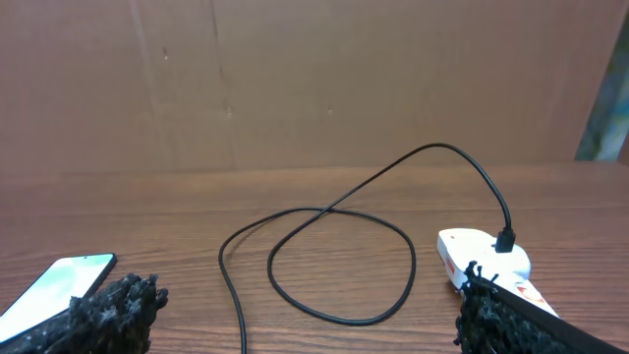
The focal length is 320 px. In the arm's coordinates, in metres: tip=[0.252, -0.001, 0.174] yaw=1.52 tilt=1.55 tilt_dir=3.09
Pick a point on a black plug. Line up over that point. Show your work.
Black plug: at (506, 239)
Going straight down, the gripper lands: below the image
Error right in the image: about 0.174 m
Error up in the image: about 0.168 m
Image right, in the arm's axes = (cos(yaw), sin(yaw)) = (cos(1.52), sin(1.52)) = (0.051, 0.999)
Image up, in the arm's axes = (-sin(yaw), cos(yaw)) = (-0.999, 0.051)
Move = error right * image right + error up * image up = 0.174 * (0.051, 0.999) + 0.168 * (-0.999, 0.051) = (-0.159, 0.182) m
Goal = tip + move = (0.252, -0.001) + (-0.159, 0.182) = (0.093, 0.181) m
Length of the move = sqrt((-0.159)^2 + 0.182^2) = 0.242 m
Lined up already (within 0.02 m)? 0.242 >= 0.02, so no
